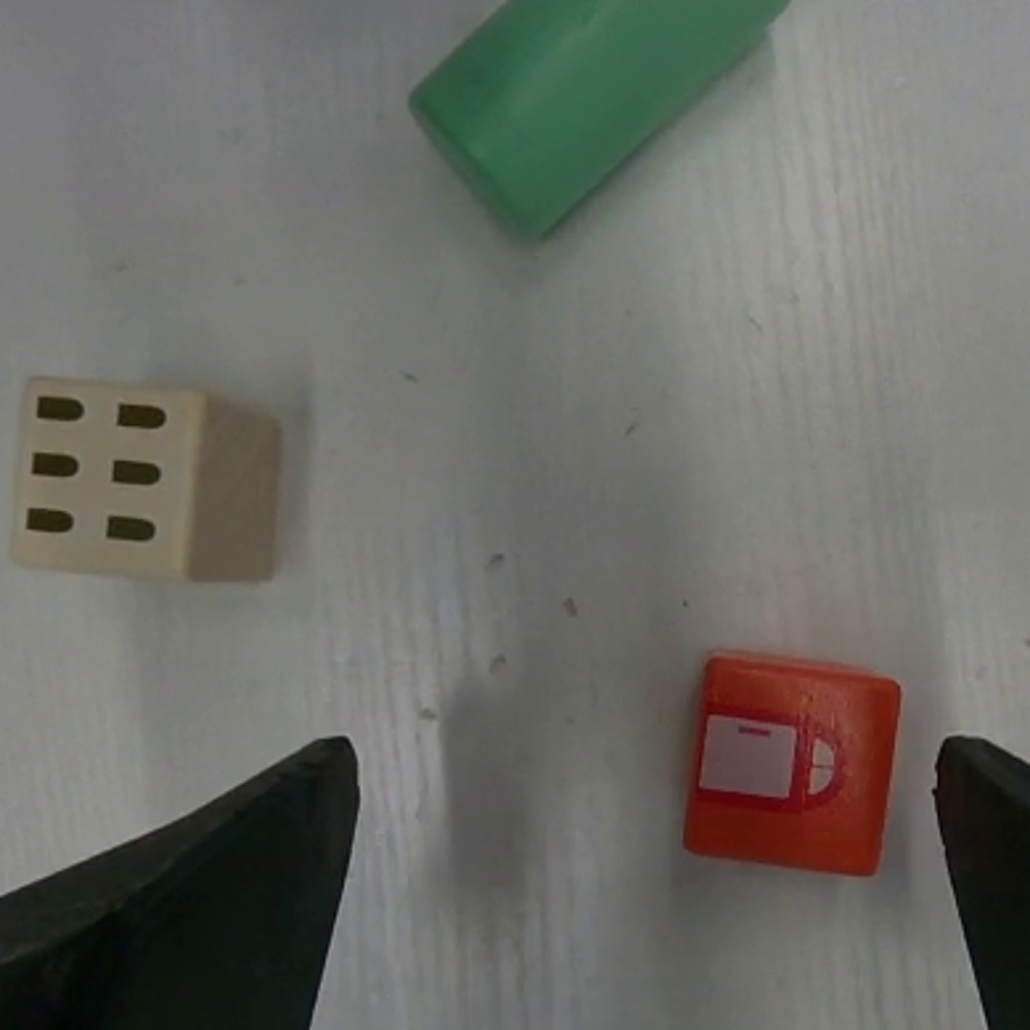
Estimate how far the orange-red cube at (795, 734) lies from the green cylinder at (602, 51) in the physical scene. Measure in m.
0.107
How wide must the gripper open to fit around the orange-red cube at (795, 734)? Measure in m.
0.029
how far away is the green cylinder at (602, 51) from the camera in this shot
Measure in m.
0.156
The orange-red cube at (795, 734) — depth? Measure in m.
0.154
